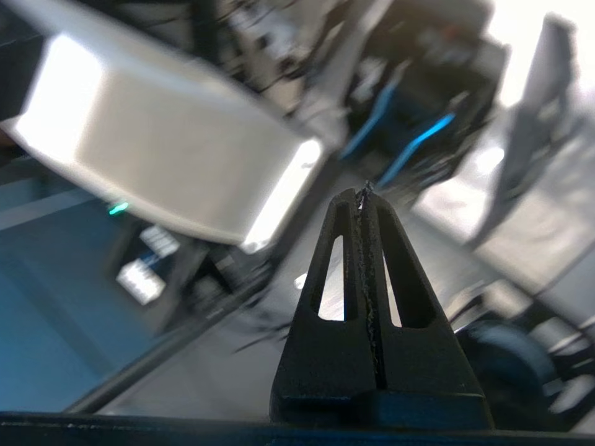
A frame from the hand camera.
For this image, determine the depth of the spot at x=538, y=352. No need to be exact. around 0.32 m
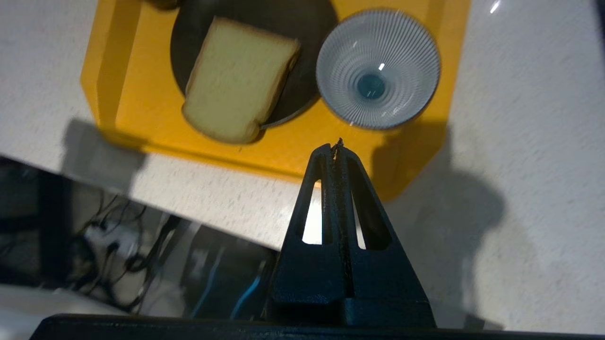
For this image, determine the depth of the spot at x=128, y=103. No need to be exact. around 0.39 m
